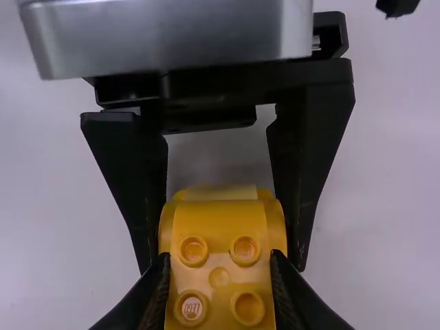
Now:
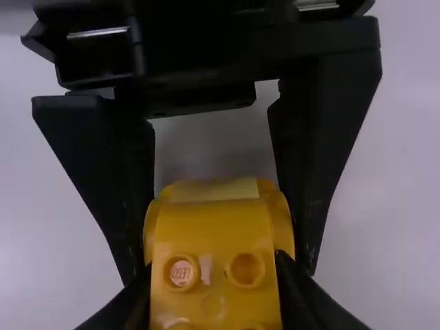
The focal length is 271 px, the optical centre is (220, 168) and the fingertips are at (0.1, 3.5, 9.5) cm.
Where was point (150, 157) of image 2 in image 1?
[164, 167]
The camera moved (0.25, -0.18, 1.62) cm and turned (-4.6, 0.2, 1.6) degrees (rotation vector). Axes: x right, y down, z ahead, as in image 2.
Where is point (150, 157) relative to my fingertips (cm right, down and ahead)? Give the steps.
Same point in image 1: (164, 167)
Lens distortion: small
With the camera's turn undone = (164, 167) rotated by (4.6, -0.2, -1.6) degrees = (163, 147)
Shift in x = 163 − 150 = 13 px
Pixels from centre = 163 − 220 = -57 px
Depth = (focal length × move right − pixels from centre × move ahead) / shift = (271 × 0.25 − (-57) × 1.62) / 13 = (67.75 − (-92.34)) / 13 = 160.09 / 13 = 12.3 cm
Right of the camera = (x − centre x) × depth / focal length = (150 − 220) × 12.3 / 271 = -3.2 cm
Down from the camera = (y − centre y) × depth / focal length = (157 − 168) × 12.3 / 271 = -0.5 cm
Offset = (right, down, depth) − fingertips = (-3.2, -0.5, 12.3) − (0.1, 3.5, 9.5) = (-3.3, -4.0, 2.8) cm
Between the fingers? no
